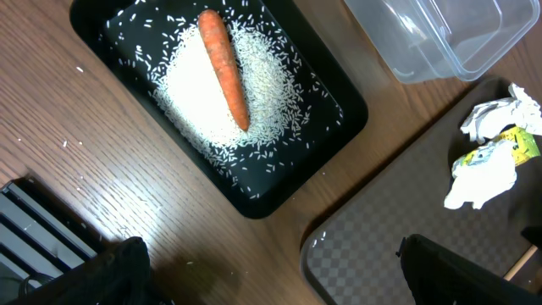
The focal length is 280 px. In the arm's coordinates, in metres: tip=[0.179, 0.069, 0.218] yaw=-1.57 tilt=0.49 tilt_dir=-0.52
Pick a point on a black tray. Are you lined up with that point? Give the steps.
Black tray: pixel (341, 107)
Where the gripper would land: (221, 175)
Offset right in the picture ≈ 0.147 m
Offset up in the picture ≈ 0.084 m
Picture right, in the arm's axes = (cos(yaw), sin(yaw)) = (cos(-1.57), sin(-1.57)) = (0.001, -1.000)
Picture up, in the arm's axes = (-sin(yaw), cos(yaw)) = (1.000, 0.001)
Move = offset right × picture right + offset up × picture up = 0.147 × (0.001, -1.000) + 0.084 × (1.000, 0.001) = (0.084, -0.147) m
Goal = tip + move = (0.179, 0.069) + (0.084, -0.147) = (0.263, -0.078) m
Distance to move = √(0.084² + (-0.147)²) = 0.169 m
Lined up (within 0.02 m)? 0.169 ≥ 0.02, so no
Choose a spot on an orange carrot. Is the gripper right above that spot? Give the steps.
Orange carrot: pixel (213, 32)
Where the gripper would land: (221, 175)
Offset right in the picture ≈ -0.010 m
Offset up in the picture ≈ 0.150 m
Picture right, in the arm's axes = (cos(yaw), sin(yaw)) = (cos(-1.57), sin(-1.57)) = (0.001, -1.000)
Picture up, in the arm's axes = (-sin(yaw), cos(yaw)) = (1.000, 0.001)
Move = offset right × picture right + offset up × picture up = -0.010 × (0.001, -1.000) + 0.150 × (1.000, 0.001) = (0.150, 0.010) m
Goal = tip + move = (0.179, 0.069) + (0.150, 0.010) = (0.329, 0.079) m
Distance to move = √(0.150² + 0.010²) = 0.150 m
Lined up (within 0.02 m)? 0.150 ≥ 0.02, so no
